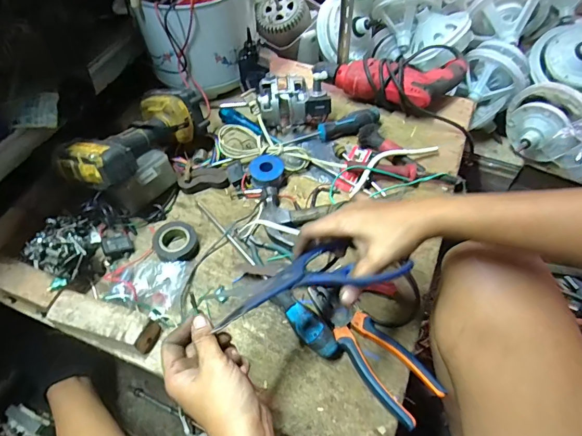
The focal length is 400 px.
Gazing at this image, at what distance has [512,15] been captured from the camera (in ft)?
2.639

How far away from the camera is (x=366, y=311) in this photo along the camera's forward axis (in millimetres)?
508

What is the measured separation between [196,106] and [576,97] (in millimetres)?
688

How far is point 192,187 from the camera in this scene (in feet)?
2.052

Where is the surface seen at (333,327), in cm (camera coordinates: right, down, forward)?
(5.2, 13.2, 48.3)

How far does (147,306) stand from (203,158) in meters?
0.257

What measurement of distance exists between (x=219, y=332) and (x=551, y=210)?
0.301 metres

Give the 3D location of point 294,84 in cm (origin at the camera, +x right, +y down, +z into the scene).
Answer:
(0.7, -22.5, 67.2)

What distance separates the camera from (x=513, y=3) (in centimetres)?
81.6

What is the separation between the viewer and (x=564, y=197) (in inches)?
12.29

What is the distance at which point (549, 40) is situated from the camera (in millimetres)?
813

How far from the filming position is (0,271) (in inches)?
19.98

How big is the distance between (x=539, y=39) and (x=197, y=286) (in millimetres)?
853

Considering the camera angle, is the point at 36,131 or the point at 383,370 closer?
the point at 383,370

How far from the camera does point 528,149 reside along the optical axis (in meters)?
0.795

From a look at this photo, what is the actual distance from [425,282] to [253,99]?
0.394 meters

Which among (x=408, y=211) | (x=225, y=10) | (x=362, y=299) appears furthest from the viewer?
(x=225, y=10)

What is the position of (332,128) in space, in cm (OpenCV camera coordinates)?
(7.0, -15.1, 67.1)

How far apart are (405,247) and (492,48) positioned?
0.660 meters

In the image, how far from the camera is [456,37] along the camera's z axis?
2.646 ft

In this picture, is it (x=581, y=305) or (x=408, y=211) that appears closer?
(x=408, y=211)

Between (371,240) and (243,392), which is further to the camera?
(371,240)

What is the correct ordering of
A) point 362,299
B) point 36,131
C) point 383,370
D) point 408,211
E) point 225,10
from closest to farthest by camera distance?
point 408,211 < point 383,370 < point 362,299 < point 36,131 < point 225,10
